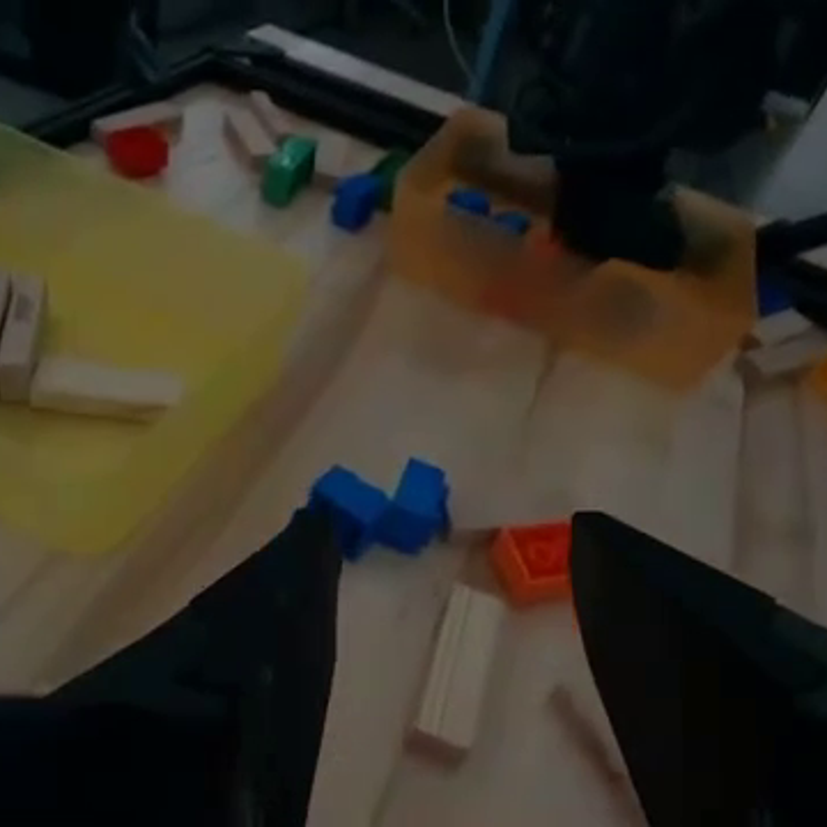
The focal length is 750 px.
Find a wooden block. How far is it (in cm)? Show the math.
Location: (458, 667)
Opposite edges: (432, 663), (487, 679)
Apparent size = sqrt((487 - 432)**2 + (679 - 663)**2) = 57 px
Real size ~ 2.4 cm
Depth = focal length * real size / apparent size = 750 * 2.4 / 57 = 31.6 cm
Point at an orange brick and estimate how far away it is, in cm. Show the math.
Location: (531, 559)
Opposite edges: (526, 524), (537, 606)
Apparent size = sqrt((537 - 526)**2 + (606 - 524)**2) = 83 px
Real size ~ 3.9 cm
Depth = focal length * real size / apparent size = 750 * 3.9 / 83 = 35.2 cm
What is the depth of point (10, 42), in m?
2.350
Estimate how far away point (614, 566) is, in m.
0.089
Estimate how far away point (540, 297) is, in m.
0.501
